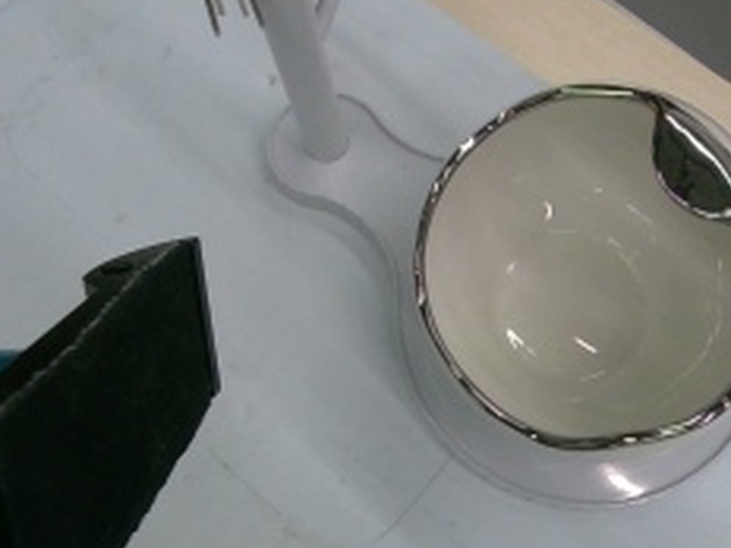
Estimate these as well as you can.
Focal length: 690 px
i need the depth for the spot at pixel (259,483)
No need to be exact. approx. 0.30 meters
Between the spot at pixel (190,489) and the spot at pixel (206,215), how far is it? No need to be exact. approx. 0.12 meters
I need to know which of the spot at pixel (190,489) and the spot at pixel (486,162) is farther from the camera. the spot at pixel (190,489)
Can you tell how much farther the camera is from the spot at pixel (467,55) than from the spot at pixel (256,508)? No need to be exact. approx. 0.06 meters
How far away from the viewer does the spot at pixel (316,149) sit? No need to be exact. approx. 0.32 meters
